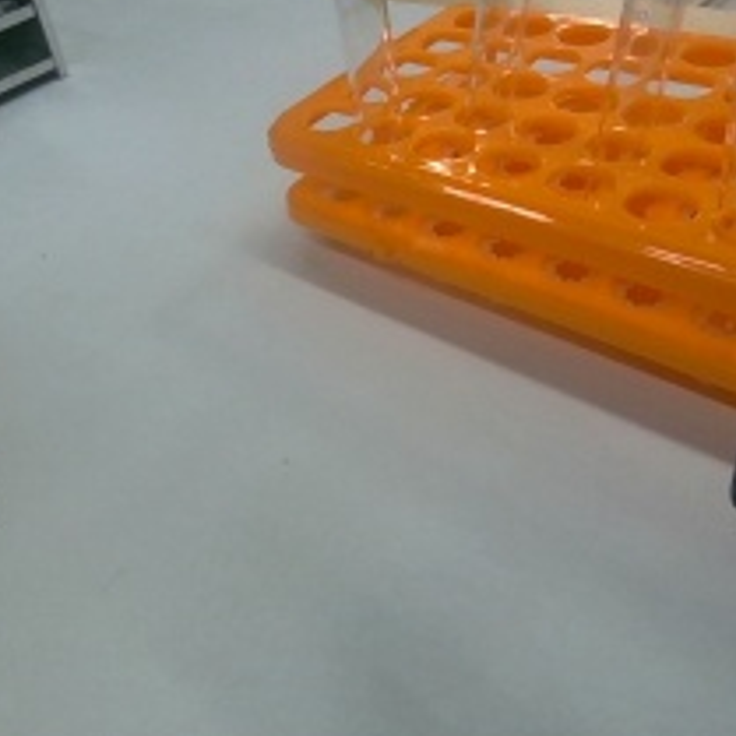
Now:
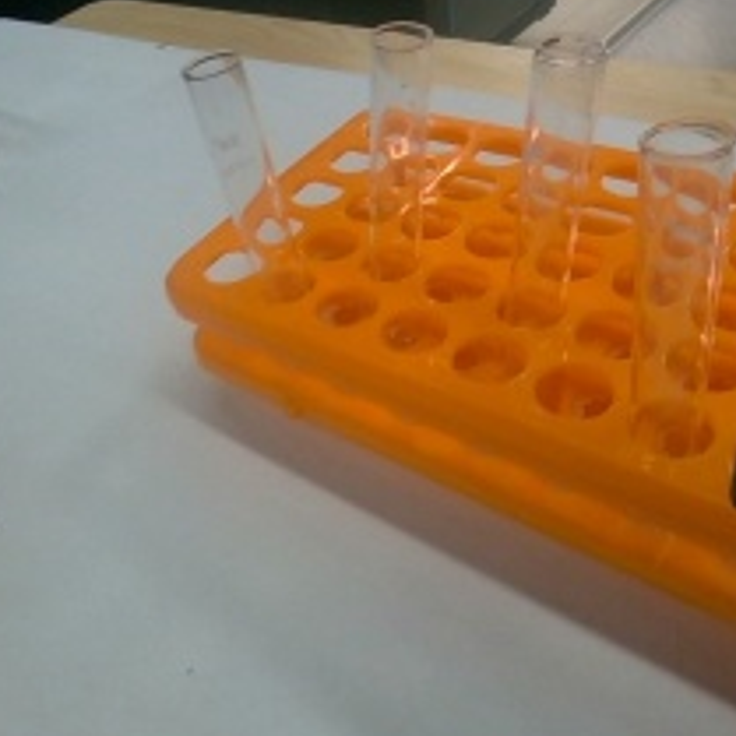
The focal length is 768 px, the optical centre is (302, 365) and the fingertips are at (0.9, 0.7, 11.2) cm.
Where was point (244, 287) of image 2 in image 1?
[347, 133]
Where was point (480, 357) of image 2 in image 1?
[570, 182]
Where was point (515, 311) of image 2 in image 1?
[605, 150]
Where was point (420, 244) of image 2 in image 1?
[513, 102]
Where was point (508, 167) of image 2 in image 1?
[596, 48]
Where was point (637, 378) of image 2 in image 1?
[724, 194]
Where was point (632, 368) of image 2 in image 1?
[718, 187]
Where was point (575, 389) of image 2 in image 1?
[663, 202]
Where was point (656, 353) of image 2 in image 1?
out of view
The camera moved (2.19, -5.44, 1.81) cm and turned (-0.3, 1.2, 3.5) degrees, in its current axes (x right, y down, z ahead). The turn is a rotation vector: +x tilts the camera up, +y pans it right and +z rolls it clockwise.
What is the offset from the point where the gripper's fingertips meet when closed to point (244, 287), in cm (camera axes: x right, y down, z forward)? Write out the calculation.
Match in image 1: (347, 133)
Lens distortion: small
With the camera's turn undone = (347, 133) rotated by (0.3, -1.2, -3.5) degrees = (317, 127)
Parallax in y = 127 − 287 = -160 px
Pixels from centre = 127 − 365 = -238 px
Depth = (focal length × move down − pixels from centre × move ahead) / parallax = (768 × (-5.44) − (-238) × 1.81) / (-160) = (-4177.92 − (-430.78)) / (-160) = -3747.14 / (-160) = 23.4 cm
Right of the camera = (x − centre x) × depth / focal length = (244 − 302) × 23.4 / 768 = -1.8 cm
Down from the camera = (y − centre y) × depth / focal length = (287 − 365) × 23.4 / 768 = -2.4 cm
From the fingertips = (right, down, depth) − fingertips = (-1.8, -2.4, 23.4) − (0.9, 0.7, 11.2) = (-2.7, -3.1, 12.2) cm
Between the fingers? no
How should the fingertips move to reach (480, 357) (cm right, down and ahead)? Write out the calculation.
Match in image 1: (570, 182)
Lens distortion: small
With the camera's turn undone = (570, 182) rotated by (0.3, -1.2, -3.5) degrees = (541, 164)
Parallax in y = 164 − 357 = -193 px
Pixels from centre = 164 − 365 = -201 px
Depth = (focal length × move down − pixels from centre × move ahead) / parallax = (768 × (-5.44) − (-201) × 1.81) / (-193) = (-4177.92 − (-363.81)) / (-193) = -3814.11 / (-193) = 19.8 cm
Right of the camera = (x − centre x) × depth / focal length = (480 − 302) × 19.8 / 768 = 4.6 cm
Down from the camera = (y − centre y) × depth / focal length = (357 − 365) × 19.8 / 768 = -0.2 cm
From the fingertips = (right, down, depth) − fingertips = (4.6, -0.2, 19.8) − (0.9, 0.7, 11.2) = (3.7, -0.9, 8.6) cm
Between the fingers? no
